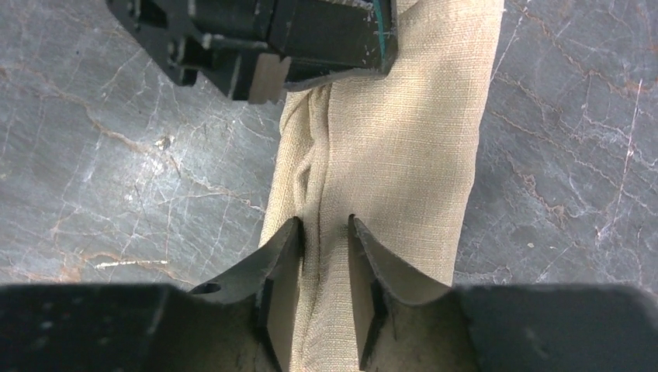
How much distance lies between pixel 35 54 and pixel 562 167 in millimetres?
250

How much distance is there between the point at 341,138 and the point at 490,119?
74 mm

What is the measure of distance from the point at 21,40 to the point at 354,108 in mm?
144

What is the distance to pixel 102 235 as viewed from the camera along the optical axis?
0.155 metres

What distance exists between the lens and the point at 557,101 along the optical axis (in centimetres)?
16.4

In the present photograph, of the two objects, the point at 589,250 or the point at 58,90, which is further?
the point at 589,250

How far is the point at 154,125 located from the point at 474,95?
0.475ft

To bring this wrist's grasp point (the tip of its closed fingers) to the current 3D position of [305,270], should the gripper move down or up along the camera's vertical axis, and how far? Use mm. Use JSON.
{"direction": "down", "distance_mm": 24}

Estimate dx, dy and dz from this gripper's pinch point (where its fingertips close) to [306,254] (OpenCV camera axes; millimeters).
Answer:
(-9, 15, 11)

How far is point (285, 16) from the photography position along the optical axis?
2.89 inches

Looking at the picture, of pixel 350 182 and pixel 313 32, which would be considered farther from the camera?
pixel 350 182

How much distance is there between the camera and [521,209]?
17.1 cm

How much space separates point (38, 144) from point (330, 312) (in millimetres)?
153

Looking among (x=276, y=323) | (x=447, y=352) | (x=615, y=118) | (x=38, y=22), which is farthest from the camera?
(x=615, y=118)

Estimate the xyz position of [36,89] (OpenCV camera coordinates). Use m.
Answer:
(-0.126, -0.042, 0.144)

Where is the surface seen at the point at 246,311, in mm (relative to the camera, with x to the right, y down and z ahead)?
(-13, 19, 52)

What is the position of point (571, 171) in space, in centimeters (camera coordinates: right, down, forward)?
(12.5, -0.8, 17.0)

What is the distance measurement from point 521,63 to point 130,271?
211mm

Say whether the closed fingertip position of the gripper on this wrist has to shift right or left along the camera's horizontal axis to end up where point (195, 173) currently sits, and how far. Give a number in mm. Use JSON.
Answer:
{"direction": "left", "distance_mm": 59}

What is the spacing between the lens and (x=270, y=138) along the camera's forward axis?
155mm

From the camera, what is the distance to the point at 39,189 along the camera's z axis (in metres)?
0.150

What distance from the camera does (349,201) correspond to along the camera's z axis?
15.8cm

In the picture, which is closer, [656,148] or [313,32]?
[313,32]

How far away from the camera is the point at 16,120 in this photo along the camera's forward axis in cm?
14.5

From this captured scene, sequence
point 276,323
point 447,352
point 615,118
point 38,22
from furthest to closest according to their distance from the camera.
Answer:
point 615,118
point 38,22
point 276,323
point 447,352

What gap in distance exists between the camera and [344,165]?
0.155 metres

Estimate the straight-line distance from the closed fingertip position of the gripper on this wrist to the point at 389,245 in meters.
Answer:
0.034
